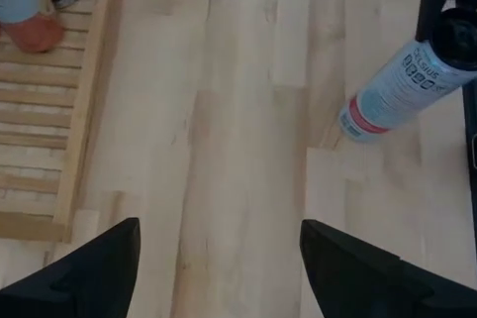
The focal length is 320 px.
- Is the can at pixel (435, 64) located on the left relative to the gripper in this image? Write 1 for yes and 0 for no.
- 0
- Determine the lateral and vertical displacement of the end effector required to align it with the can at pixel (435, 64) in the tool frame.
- right by 17.3cm, then up by 5.6cm
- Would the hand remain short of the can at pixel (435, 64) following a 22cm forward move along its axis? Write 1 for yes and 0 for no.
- 0
